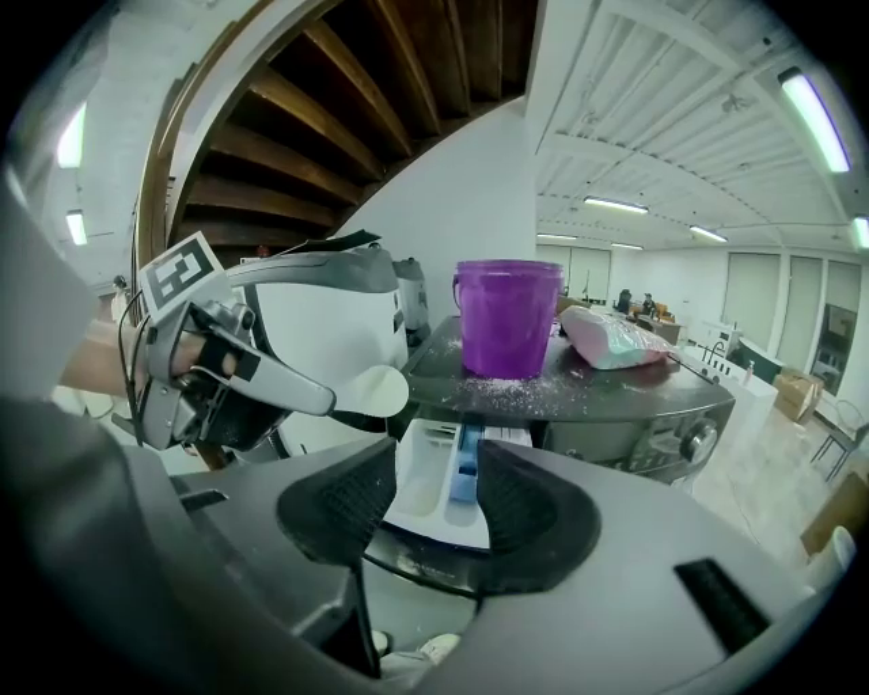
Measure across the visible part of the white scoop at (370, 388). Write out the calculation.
Physical size ≈ 4.2 cm
Edges: (370, 368), (370, 416)
Size in the image = 416 - 368 = 48 px
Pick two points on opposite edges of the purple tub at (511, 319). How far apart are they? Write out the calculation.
Physical size ≈ 13.4 cm
Edges: (460, 319), (553, 319)
Size in the image = 553 - 460 = 93 px
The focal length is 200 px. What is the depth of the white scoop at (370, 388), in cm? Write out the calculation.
Depth = focal length × physical size / size in the image = 200 × 4.2 / 48 = 17.5 cm
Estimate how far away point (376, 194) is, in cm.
140.9
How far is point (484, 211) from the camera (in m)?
1.386
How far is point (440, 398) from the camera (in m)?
0.248
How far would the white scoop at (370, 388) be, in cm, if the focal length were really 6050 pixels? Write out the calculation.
Depth = focal length × physical size / size in the image = 6050 × 4.2 / 48 = 529.4 cm
